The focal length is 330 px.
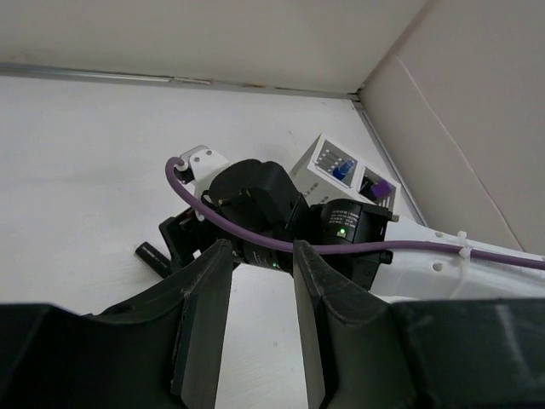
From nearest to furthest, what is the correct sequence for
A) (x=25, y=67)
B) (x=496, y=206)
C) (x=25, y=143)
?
(x=25, y=143) → (x=25, y=67) → (x=496, y=206)

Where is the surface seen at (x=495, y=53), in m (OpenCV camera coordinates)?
(0.465, -0.329, 0.696)

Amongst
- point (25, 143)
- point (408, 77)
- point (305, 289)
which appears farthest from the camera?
point (408, 77)

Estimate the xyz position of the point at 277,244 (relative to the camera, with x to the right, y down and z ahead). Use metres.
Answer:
(0.002, 0.030, 0.287)

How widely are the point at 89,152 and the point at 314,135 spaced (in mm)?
488

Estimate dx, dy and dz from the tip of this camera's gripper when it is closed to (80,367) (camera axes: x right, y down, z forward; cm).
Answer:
(-1.8, 0.3, -10.9)

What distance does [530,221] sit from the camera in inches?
26.80

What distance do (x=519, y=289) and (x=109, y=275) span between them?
18.82 inches

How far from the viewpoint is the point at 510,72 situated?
26.64 inches

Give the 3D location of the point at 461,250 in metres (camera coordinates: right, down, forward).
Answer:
(0.156, 0.035, 0.277)

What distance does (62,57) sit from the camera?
0.590 m

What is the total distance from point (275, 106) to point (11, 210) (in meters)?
0.559

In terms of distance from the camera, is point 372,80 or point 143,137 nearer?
point 143,137

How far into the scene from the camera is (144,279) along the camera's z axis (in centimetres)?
48.7

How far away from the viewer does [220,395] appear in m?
0.459

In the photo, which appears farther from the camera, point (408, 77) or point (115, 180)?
point (408, 77)

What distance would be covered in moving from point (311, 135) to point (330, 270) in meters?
0.728

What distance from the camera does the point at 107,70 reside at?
2.110ft

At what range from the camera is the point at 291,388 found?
0.504 metres

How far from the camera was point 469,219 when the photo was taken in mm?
787

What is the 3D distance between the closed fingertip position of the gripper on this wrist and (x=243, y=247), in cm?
20.1

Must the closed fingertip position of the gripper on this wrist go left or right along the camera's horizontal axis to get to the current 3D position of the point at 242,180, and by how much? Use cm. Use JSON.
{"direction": "left", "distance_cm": 2.3}

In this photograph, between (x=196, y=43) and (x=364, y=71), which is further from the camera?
(x=364, y=71)

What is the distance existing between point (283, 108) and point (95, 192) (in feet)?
1.548

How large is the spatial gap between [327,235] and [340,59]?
699 mm

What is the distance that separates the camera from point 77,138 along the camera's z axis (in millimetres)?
546

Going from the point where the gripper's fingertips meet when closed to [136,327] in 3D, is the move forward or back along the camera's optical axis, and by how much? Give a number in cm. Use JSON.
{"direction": "back", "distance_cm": 10.0}
